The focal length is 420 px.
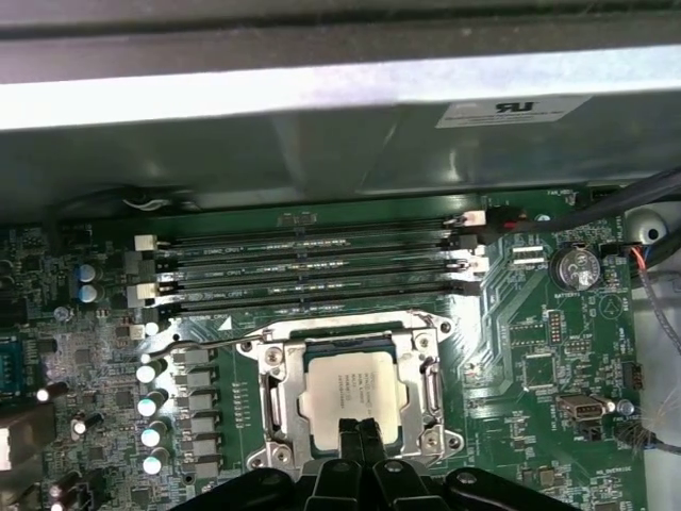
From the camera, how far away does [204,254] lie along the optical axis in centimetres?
19.2

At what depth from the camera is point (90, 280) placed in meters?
0.186

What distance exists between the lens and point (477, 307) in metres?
0.203

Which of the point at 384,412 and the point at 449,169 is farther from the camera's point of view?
the point at 384,412

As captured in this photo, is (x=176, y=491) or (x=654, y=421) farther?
(x=654, y=421)

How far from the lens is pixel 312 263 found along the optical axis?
19.6 cm

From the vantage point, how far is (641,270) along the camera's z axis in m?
0.188

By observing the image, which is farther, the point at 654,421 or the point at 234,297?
the point at 654,421

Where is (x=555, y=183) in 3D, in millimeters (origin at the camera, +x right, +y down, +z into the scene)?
(103, -37, 200)

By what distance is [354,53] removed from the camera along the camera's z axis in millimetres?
50

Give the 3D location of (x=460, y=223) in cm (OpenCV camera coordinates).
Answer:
(5.3, -1.7, 18.9)

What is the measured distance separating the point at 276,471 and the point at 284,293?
0.322 ft

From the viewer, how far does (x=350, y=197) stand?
0.192 metres

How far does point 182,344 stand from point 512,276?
0.160 m

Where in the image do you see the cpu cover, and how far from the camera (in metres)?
[279,395], 0.190 metres

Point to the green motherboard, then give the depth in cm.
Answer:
[533,352], 20.4 cm

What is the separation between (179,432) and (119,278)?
0.077m

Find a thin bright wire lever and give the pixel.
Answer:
[212,344]

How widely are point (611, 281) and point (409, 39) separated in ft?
0.672

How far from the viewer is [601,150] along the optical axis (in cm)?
14.1
